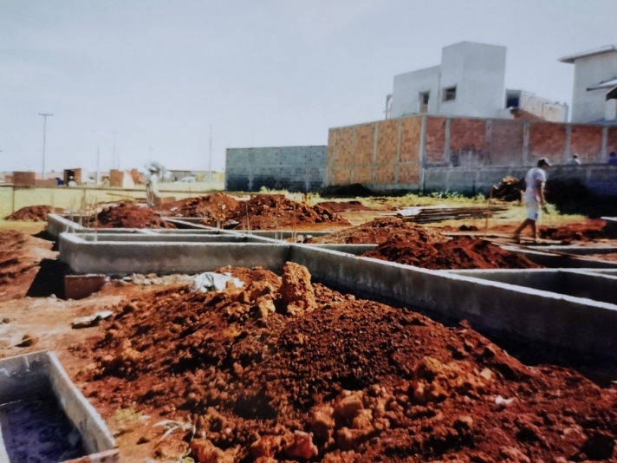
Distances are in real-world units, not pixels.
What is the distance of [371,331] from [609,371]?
1535 mm

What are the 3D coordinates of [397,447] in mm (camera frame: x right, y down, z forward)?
(440, 1071, 2770)

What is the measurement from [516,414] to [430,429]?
0.43 metres

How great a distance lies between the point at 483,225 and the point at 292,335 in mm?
10599

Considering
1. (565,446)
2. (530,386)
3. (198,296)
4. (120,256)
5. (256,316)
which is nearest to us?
(565,446)

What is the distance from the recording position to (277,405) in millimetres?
3535

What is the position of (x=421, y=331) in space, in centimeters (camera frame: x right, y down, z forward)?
(78, 69, 384)

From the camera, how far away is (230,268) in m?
7.17

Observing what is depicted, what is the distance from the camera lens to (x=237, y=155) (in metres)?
38.6

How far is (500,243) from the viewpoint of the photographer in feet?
28.9

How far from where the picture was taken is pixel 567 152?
27.0 m

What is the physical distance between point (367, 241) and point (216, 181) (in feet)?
181

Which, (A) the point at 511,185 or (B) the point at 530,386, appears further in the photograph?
(A) the point at 511,185

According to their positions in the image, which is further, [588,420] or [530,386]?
[530,386]

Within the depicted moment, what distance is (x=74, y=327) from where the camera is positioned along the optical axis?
5.76m

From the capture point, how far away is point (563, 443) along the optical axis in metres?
2.50

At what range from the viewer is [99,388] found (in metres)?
4.31

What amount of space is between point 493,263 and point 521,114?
3147cm

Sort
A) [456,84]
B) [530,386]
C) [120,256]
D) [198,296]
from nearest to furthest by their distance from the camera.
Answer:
[530,386] < [198,296] < [120,256] < [456,84]

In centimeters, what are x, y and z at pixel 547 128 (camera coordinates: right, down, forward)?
(1143, -492, 2664)

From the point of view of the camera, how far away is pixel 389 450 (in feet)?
9.09

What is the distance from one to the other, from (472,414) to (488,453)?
0.37m

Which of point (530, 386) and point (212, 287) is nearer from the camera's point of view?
point (530, 386)
